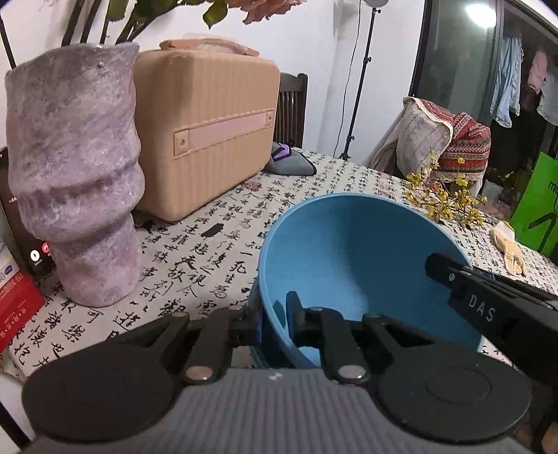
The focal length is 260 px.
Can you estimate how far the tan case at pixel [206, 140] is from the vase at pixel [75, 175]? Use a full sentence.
From the vase at pixel [75, 175] to the tan case at pixel [206, 140] it is 217 mm.
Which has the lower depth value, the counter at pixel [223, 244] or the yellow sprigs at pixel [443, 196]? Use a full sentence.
Of the counter at pixel [223, 244] and the yellow sprigs at pixel [443, 196], nearest the camera position is the counter.
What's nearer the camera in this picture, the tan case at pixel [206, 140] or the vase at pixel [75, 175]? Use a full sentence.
From the camera's viewpoint, the closer of the tan case at pixel [206, 140] and the vase at pixel [75, 175] is the vase.
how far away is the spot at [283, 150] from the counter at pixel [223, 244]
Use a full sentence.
The segment joining the counter at pixel [223, 244] and the spot at [283, 150] has a length of 380 mm.
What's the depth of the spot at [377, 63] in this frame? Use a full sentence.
From where the picture was taken, the spot at [377, 63] is about 1432 mm away.
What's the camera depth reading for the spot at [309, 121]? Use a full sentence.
From the viewpoint of this photo, the spot at [309, 121] is 1564 mm away.
